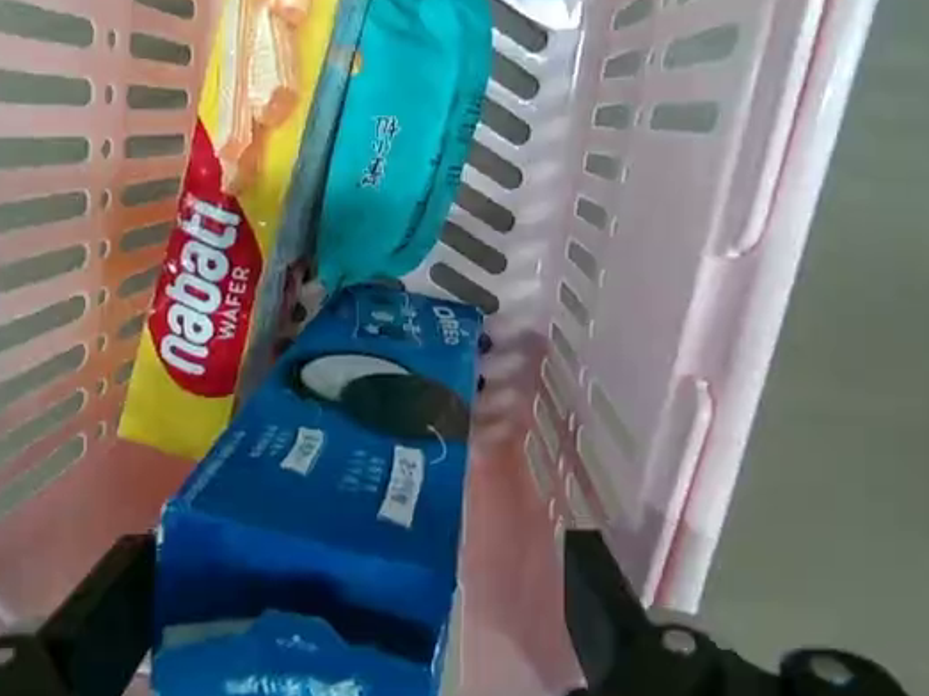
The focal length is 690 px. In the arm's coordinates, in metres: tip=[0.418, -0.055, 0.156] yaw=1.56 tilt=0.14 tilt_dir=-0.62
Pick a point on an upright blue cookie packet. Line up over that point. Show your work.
Upright blue cookie packet: at (324, 517)
Going straight down, the gripper lands at: (368, 536)
Error right in the picture ≈ -0.007 m
Error up in the picture ≈ 0.015 m
Picture right, in the arm's axes = (cos(yaw), sin(yaw)) = (cos(1.56), sin(1.56)) = (0.011, 1.000)
Picture up, in the arm's axes = (-sin(yaw), cos(yaw)) = (-1.000, 0.011)
Move = error right × picture right + error up × picture up = -0.007 × (0.011, 1.000) + 0.015 × (-1.000, 0.011) = (-0.015, -0.007) m
New position = tip + move = (0.418, -0.055) + (-0.015, -0.007) = (0.403, -0.062) m
Distance to move = √((-0.015)² + (-0.007)²) = 0.017 m
Already lined up (within 0.02 m)? 0.017 < 0.02, so yes
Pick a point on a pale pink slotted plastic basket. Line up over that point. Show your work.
Pale pink slotted plastic basket: at (830, 134)
Going straight down, the gripper lands at: (368, 536)
Error right in the picture ≈ 0.090 m
Error up in the picture ≈ 0.089 m
Picture right, in the arm's axes = (cos(yaw), sin(yaw)) = (cos(1.56), sin(1.56)) = (0.011, 1.000)
Picture up, in the arm's axes = (-sin(yaw), cos(yaw)) = (-1.000, 0.011)
Move = error right × picture right + error up × picture up = 0.090 × (0.011, 1.000) + 0.089 × (-1.000, 0.011) = (-0.088, 0.091) m
New position = tip + move = (0.418, -0.055) + (-0.088, 0.091) = (0.330, 0.036) m
Distance to move = √((-0.088)² + 0.091²) = 0.127 m
Already lined up (within 0.02 m)? 0.127 ≥ 0.02, so no
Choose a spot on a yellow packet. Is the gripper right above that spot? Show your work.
Yellow packet: at (249, 169)
Going straight down, the gripper lands at: (368, 536)
Error right in the picture ≈ -0.040 m
Error up in the picture ≈ 0.080 m
Picture right, in the arm's axes = (cos(yaw), sin(yaw)) = (cos(1.56), sin(1.56)) = (0.011, 1.000)
Picture up, in the arm's axes = (-sin(yaw), cos(yaw)) = (-1.000, 0.011)
Move = error right × picture right + error up × picture up = -0.040 × (0.011, 1.000) + 0.080 × (-1.000, 0.011) = (-0.080, -0.039) m
New position = tip + move = (0.418, -0.055) + (-0.080, -0.039) = (0.338, -0.094) m
Distance to move = √((-0.080)² + (-0.039)²) = 0.089 m
Lined up (within 0.02 m)? 0.089 ≥ 0.02, so no
